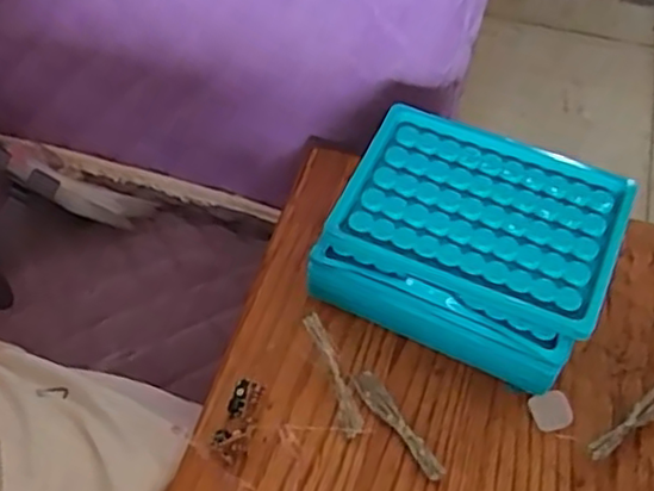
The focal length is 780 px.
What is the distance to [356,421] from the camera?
379mm

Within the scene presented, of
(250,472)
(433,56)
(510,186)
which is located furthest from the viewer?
(433,56)

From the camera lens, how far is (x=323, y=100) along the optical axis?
48.4 cm

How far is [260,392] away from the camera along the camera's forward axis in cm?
38.6

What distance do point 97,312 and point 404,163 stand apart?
235 millimetres

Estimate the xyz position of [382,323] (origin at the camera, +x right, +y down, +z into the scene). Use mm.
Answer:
(29, 41, 411)

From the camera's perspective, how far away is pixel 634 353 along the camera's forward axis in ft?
1.38

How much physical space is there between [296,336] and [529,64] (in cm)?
114.0

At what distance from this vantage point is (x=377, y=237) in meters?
0.39

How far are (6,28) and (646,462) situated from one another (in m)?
0.46

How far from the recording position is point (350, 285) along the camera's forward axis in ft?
1.30

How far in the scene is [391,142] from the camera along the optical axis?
423 mm

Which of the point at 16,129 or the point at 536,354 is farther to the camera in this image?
the point at 16,129

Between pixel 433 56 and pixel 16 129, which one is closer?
pixel 433 56

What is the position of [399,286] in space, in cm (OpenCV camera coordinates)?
(3.6, 2.0, 38.7)

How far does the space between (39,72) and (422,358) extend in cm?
32.3

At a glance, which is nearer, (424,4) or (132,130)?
(424,4)

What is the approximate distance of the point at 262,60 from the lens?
475 mm

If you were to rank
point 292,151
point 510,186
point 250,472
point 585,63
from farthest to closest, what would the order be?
point 585,63
point 292,151
point 510,186
point 250,472

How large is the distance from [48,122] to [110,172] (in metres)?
0.06

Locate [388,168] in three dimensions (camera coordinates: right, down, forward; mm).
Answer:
(32, -40, 409)

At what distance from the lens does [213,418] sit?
14.80 inches

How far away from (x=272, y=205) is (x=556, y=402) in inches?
9.78
